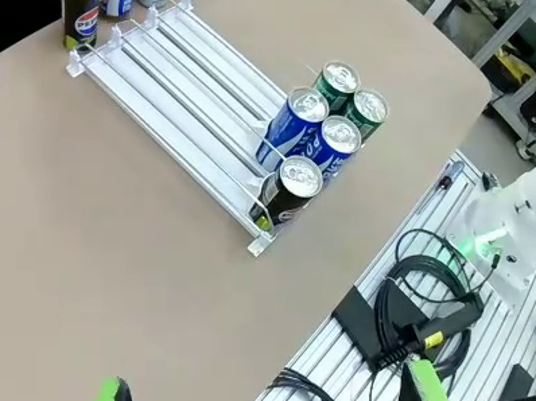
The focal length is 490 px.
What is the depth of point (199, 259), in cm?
60.6
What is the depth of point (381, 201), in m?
0.71
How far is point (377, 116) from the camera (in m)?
0.58
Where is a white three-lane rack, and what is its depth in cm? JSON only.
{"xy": [173, 73], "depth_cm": 68.9}
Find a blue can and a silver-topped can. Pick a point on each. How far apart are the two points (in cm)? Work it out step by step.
Blue can: at (299, 120), depth: about 55.2 cm
Silver-topped can: at (337, 82), depth: about 58.2 cm
Gap in the image plane: about 7.9 cm
Depth gap = 58.2 - 55.2 = 3.0 cm
Distance = sqrt(gap in the image plane^2 + depth gap^2) = sqrt(7.9^2 + 3.0^2) = 8.5 cm
